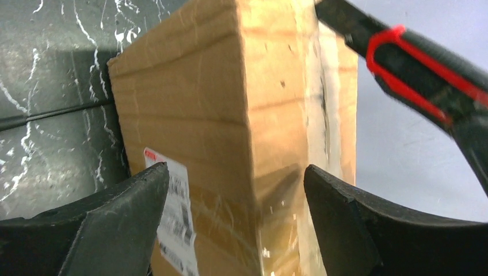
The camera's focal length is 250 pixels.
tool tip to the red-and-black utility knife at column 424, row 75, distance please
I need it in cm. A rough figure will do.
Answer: 11 cm.
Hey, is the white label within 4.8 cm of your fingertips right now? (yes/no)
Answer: No.
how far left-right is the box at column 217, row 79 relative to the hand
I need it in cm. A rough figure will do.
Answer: Left by 1 cm.
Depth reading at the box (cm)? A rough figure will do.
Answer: 13 cm.
